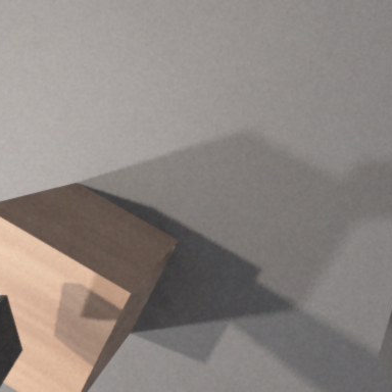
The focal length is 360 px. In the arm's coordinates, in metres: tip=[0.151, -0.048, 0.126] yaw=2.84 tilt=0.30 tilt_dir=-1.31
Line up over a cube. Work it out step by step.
Cube: at (63, 280)
Going straight down, the gripper lands at: (228, 255)
Error right in the picture ≈ -0.037 m
Error up in the picture ≈ 0.006 m, ignoring height (the point only appears below the landing spot because of the viewpoint)
Picture right, in the arm's axes = (cos(yaw), sin(yaw)) = (cos(2.84), sin(2.84)) = (-0.955, 0.297)
Picture up, in the arm's axes = (-sin(yaw), cos(yaw)) = (-0.297, -0.955)
Move = error right × picture right + error up × picture up = -0.037 × (-0.955, 0.297) + 0.006 × (-0.297, -0.955) = (0.034, -0.017) m
Target = tip + move = (0.151, -0.048) + (0.034, -0.017) = (0.185, -0.065) m
Distance to move = √(0.034² + (-0.017)²) = 0.038 m
Lined up before the move (within 0.02 m)? 0.038 ≥ 0.02, so no
